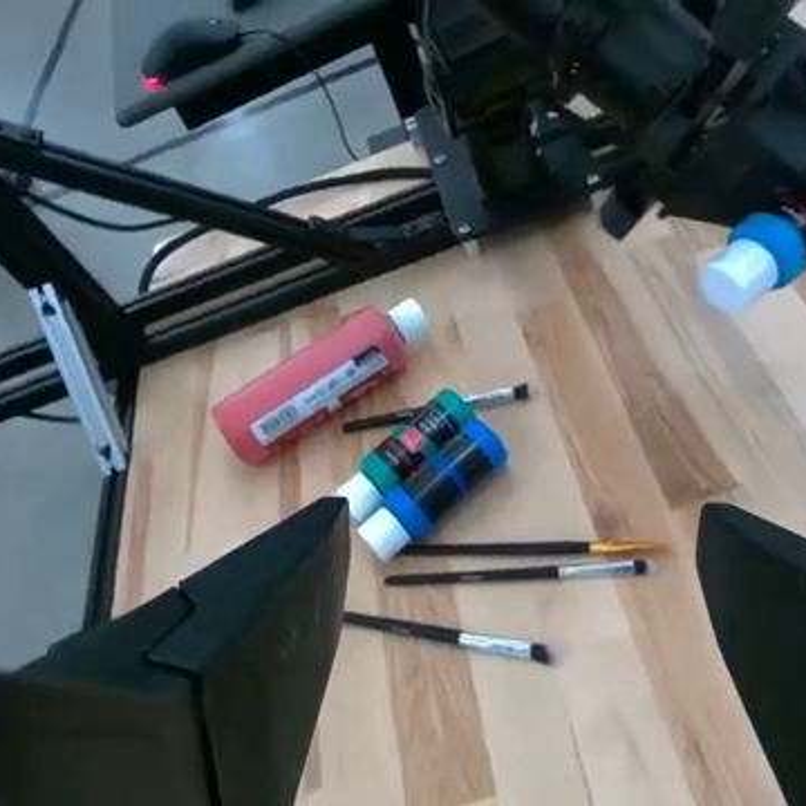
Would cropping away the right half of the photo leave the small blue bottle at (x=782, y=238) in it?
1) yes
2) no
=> 2
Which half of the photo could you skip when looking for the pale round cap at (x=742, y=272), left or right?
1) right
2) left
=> 2
